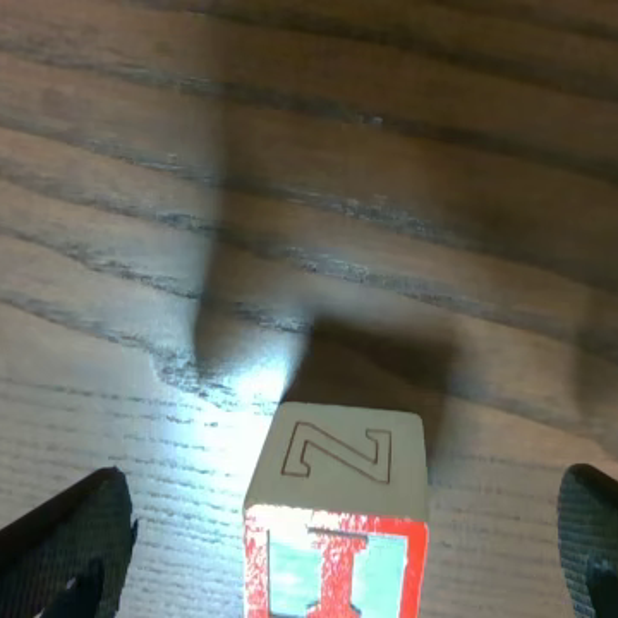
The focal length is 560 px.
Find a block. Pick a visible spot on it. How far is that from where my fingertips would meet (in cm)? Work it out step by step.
Where the fingertips would meet: at (335, 511), depth ≈ 9.5 cm
Block: at (335, 508), depth ≈ 8.7 cm
Forward = object depth − fingertip depth = 8.7 − 9.5 = -0.8 cm
Right of the fingertips ≈ 0.0 cm
Down from the fingertips ≈ -0.3 cm
Distance = √(forward² + right² + down²) = √((-0.8)² + 0.0² + (-0.3)²) = 0.9 cm
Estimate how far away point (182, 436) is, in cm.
12.2
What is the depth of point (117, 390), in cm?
11.9
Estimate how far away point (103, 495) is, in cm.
8.6
